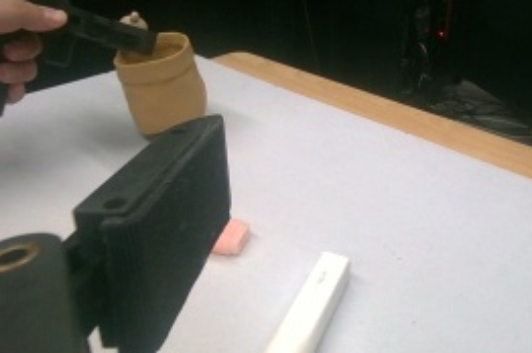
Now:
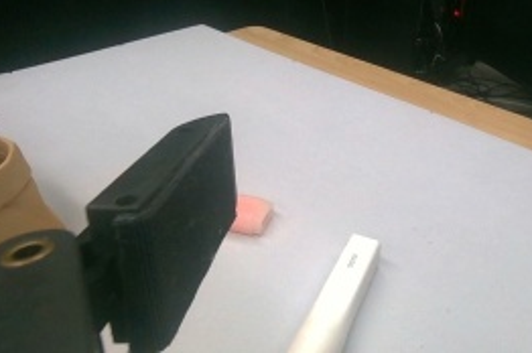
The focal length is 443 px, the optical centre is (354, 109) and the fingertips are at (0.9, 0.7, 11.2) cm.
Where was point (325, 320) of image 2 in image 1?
[294, 334]
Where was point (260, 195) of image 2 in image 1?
[238, 217]
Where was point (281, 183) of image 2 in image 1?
[258, 205]
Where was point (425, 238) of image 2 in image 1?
[395, 254]
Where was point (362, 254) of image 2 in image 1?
[332, 271]
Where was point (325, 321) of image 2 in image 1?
[294, 335]
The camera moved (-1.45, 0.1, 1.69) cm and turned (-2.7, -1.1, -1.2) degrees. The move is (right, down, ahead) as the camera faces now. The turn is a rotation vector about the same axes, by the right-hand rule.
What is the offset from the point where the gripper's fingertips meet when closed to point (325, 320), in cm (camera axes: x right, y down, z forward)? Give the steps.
In image 1: (294, 334)
Lens distortion: small
Corrected for the turn = (294, 334) rotated by (2.7, 1.1, 1.2) degrees = (300, 307)
Parallax in x = 300 - 325 = -25 px
Pixels from centre = 300 - 354 = -54 px
Depth = (focal length · move right - pixels from centre · move ahead) / parallax = (443 · (-1.45) - (-54) · 1.69) / (-25) = (-642.35 - (-91.26)) / (-25) = -551.09 / (-25) = 22.0 cm
Right of the camera = (x - centre x) · depth / focal length = (325 - 354) · 22.0 / 443 = -1.4 cm
Down from the camera = (y - centre y) · depth / focal length = (320 - 109) · 22.0 / 443 = 10.5 cm
From the fingertips = (right, down, depth) - fingertips = (-1.4, 10.5, 22.0) - (0.9, 0.7, 11.2) = (-2.3, 9.8, 10.8) cm
Between the fingers? no
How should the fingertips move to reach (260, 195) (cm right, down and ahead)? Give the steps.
In image 1: (238, 217)
Lens distortion: small
Corrected for the turn = (238, 217) rotated by (2.7, 1.1, 1.2) degrees = (246, 192)
Parallax in x = 246 - 260 = -14 px
Pixels from centre = 246 - 354 = -108 px
Depth = (focal length · move right - pixels from centre · move ahead) / parallax = (443 · (-1.45) - (-108) · 1.69) / (-14) = (-642.35 - (-182.52)) / (-14) = -459.83 / (-14) = 32.8 cm
Right of the camera = (x - centre x) · depth / focal length = (260 - 354) · 32.8 / 443 = -7.0 cm
Down from the camera = (y - centre y) · depth / focal length = (195 - 109) · 32.8 / 443 = 6.4 cm
From the fingertips = (right, down, depth) - fingertips = (-7.0, 6.4, 32.8) - (0.9, 0.7, 11.2) = (-7.9, 5.7, 21.6) cm
Between the fingers? no
